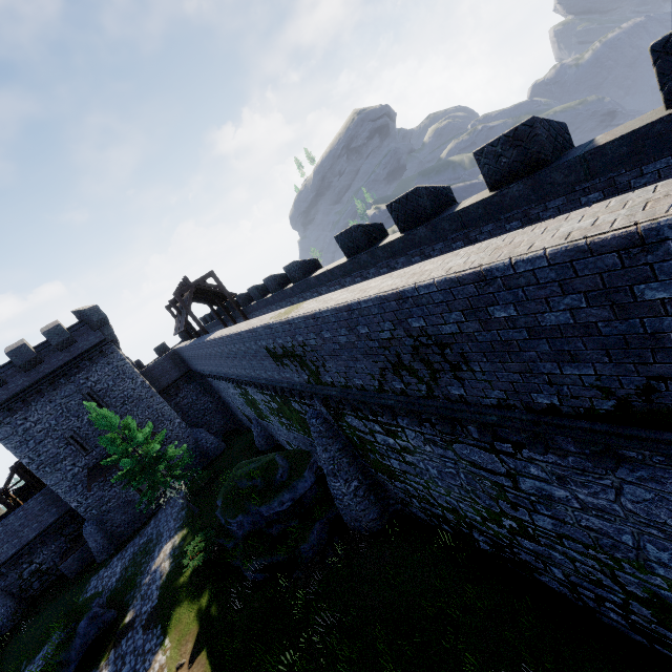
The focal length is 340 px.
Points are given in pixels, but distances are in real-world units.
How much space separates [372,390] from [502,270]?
4937 mm

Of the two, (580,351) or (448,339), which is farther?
(448,339)

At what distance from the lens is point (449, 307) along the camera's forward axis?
4.86 meters

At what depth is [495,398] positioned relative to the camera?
17.7 feet

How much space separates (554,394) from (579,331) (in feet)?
3.81

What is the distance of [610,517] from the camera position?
6.00m

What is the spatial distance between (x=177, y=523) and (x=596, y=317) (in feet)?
95.8

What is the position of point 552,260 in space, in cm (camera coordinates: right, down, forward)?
(225, -78, 349)

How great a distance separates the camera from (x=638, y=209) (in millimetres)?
3061

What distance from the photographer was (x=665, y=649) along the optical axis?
7383 millimetres

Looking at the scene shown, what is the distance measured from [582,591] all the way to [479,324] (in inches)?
334

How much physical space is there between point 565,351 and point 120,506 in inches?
1376

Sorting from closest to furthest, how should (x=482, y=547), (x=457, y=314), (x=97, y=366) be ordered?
(x=457, y=314) < (x=482, y=547) < (x=97, y=366)

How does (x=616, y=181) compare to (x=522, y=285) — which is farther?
(x=616, y=181)

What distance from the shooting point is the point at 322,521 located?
52.4 ft

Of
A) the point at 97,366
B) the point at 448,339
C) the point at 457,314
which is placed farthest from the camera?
the point at 97,366

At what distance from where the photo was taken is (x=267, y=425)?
1022 inches

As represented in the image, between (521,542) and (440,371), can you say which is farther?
(521,542)

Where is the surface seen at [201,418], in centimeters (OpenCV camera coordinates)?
(-1394, 852, 3472)

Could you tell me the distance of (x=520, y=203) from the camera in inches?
282

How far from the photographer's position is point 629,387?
3762mm

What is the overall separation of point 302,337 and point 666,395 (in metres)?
7.22

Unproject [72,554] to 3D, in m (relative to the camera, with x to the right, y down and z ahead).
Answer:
(-21.56, 17.95, 27.55)
